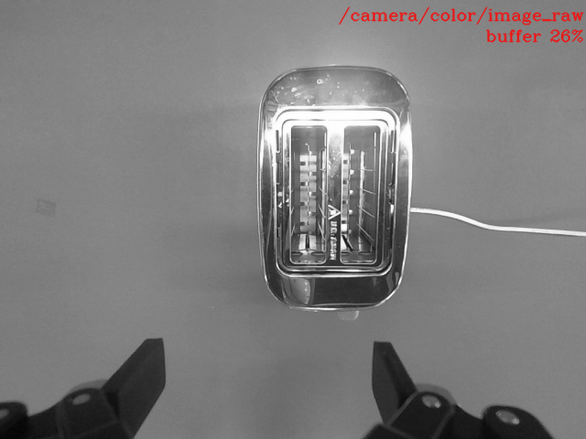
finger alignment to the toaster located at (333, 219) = 5 cm to the right and 4 cm up
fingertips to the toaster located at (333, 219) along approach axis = 21 cm
